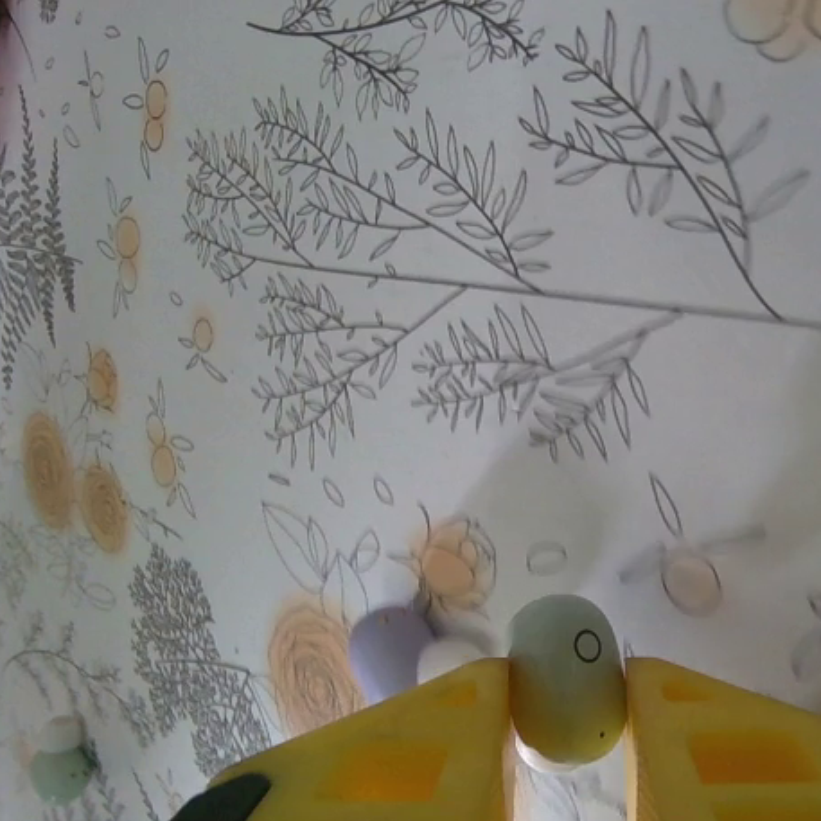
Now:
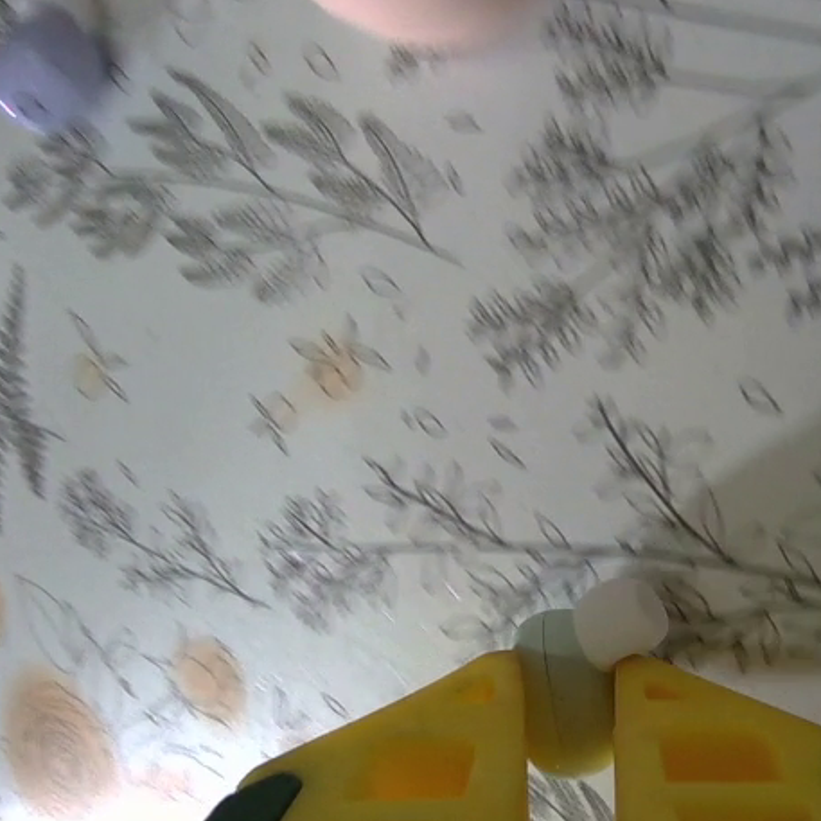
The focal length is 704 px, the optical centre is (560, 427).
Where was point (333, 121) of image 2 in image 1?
out of view
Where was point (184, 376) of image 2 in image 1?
out of view
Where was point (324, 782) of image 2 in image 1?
on the gripper
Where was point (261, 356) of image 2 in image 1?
out of view
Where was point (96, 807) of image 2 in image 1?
out of view
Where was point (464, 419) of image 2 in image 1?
out of view
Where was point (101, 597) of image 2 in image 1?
out of view
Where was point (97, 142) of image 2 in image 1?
out of view
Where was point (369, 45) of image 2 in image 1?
out of view
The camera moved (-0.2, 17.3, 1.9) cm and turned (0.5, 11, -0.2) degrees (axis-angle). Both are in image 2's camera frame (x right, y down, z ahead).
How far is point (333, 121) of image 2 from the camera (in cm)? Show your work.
In image 1: out of view, so can't triangulate
Depth ≈ 11.2 cm
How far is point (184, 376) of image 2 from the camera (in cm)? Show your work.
In image 1: out of view, so can't triangulate
Depth ≈ 13.1 cm
